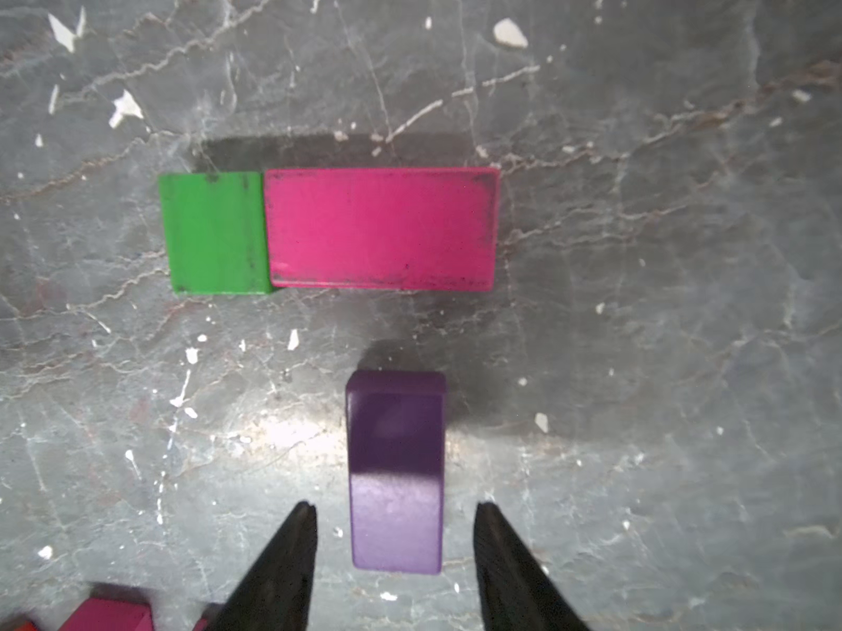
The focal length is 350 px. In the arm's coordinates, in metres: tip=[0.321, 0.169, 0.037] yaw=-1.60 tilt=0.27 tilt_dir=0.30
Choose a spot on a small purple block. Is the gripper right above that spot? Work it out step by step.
Small purple block: pixel (395, 404)
Where the gripper would land: (404, 495)
Offset right in the image ≈ -0.003 m
Offset up in the image ≈ 0.027 m
Image right, in the arm's axes = (cos(yaw), sin(yaw)) = (cos(-1.60), sin(-1.60)) = (-0.029, -1.000)
Image up, in the arm's axes = (-sin(yaw), cos(yaw)) = (1.000, -0.029)
Move = offset right × image right + offset up × image up = -0.003 × (-0.029, -1.000) + 0.027 × (1.000, -0.029) = (0.027, 0.002) m
New position = tip + move = (0.321, 0.169) + (0.027, 0.002) = (0.348, 0.171) m
Length of the move = √(0.027² + 0.002²) = 0.027 m
Lined up (within 0.02 m)? 0.027 ≥ 0.02, so no
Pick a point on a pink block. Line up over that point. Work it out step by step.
Pink block: pixel (378, 229)
Where the gripper would land: (404, 495)
Offset right in the image ≈ -0.007 m
Offset up in the image ≈ 0.071 m
Image right, in the arm's axes = (cos(yaw), sin(yaw)) = (cos(-1.60), sin(-1.60)) = (-0.029, -1.000)
Image up, in the arm's axes = (-sin(yaw), cos(yaw)) = (1.000, -0.029)
Move = offset right × image right + offset up × image up = -0.007 × (-0.029, -1.000) + 0.071 × (1.000, -0.029) = (0.071, 0.005) m
New position = tip + move = (0.321, 0.169) + (0.071, 0.005) = (0.392, 0.174) m
Length of the move = √(0.071² + 0.005²) = 0.071 m
Lined up before moving (within 0.02 m)? 0.071 ≥ 0.02, so no
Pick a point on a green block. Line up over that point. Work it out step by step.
Green block: pixel (213, 204)
Where the gripper would land: (404, 495)
Offset right in the image ≈ -0.051 m
Offset up in the image ≈ 0.077 m
Image right, in the arm's axes = (cos(yaw), sin(yaw)) = (cos(-1.60), sin(-1.60)) = (-0.029, -1.000)
Image up, in the arm's axes = (-sin(yaw), cos(yaw)) = (1.000, -0.029)
Move = offset right × image right + offset up × image up = -0.051 × (-0.029, -1.000) + 0.077 × (1.000, -0.029) = (0.078, 0.049) m
New position = tip + move = (0.321, 0.169) + (0.078, 0.049) = (0.399, 0.218) m
Length of the move = √(0.078² + 0.049²) = 0.092 m
Lined up before moving (within 0.02 m)? 0.092 ≥ 0.02, so no
